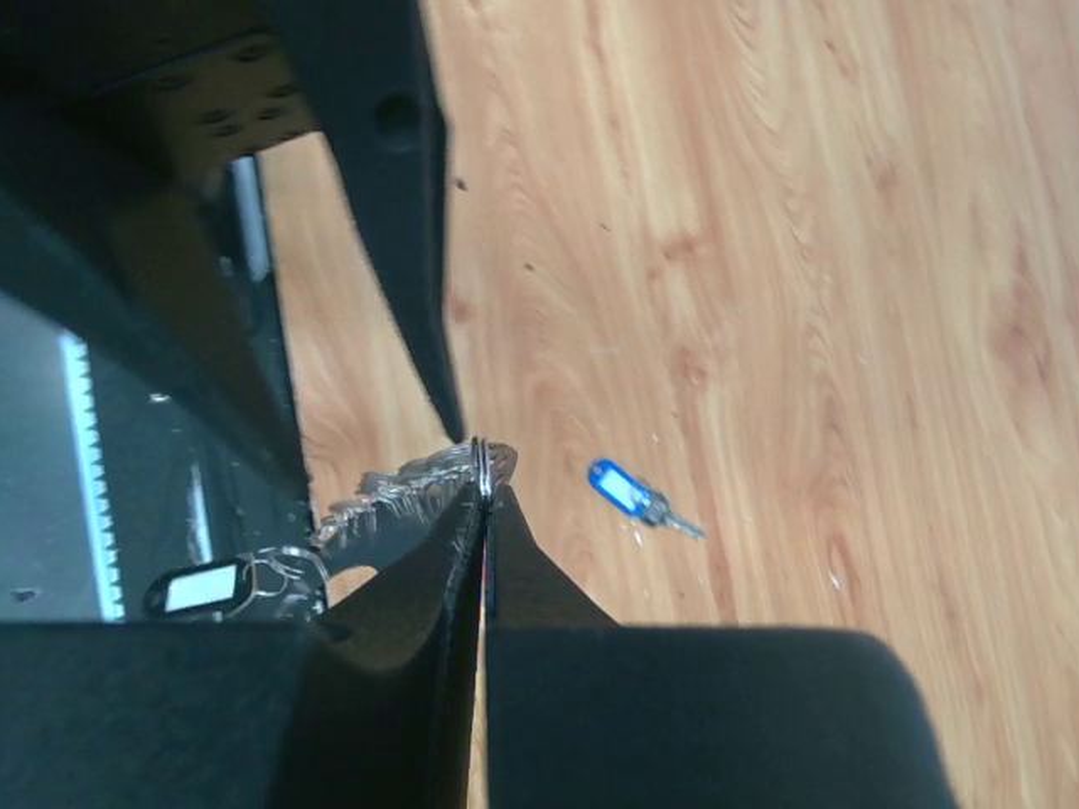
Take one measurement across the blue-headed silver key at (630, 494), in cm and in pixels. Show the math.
Physical span ≈ 9.2 cm
Opposite edges: (590, 468), (696, 539)
Apparent span = √((696 - 590)² + (539 - 468)²) = 128 px
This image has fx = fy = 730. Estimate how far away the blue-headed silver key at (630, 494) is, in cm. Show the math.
Depth = focal length · physical span / apparent span = 730 · 9.2 / 128 = 52.5 cm
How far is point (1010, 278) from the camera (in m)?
0.571
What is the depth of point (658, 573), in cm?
50.3
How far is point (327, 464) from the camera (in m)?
0.472
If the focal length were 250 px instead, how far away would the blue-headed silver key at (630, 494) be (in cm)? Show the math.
Depth = focal length · physical span / apparent span = 250 · 9.2 / 128 = 18.0 cm
